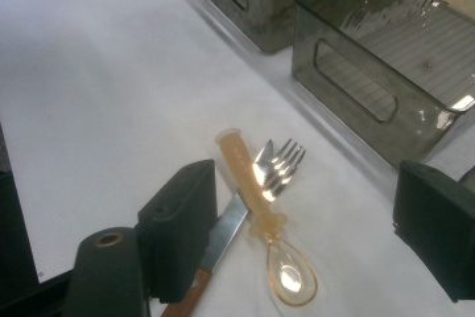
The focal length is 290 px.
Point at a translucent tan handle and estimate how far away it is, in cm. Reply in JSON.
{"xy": [267, 225], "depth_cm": 19.1}
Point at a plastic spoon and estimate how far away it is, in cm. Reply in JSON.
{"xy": [290, 272], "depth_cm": 18.6}
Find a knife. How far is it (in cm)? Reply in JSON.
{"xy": [224, 230], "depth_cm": 19.3}
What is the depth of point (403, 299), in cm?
18.0
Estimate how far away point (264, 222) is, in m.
0.191
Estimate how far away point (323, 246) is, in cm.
19.6
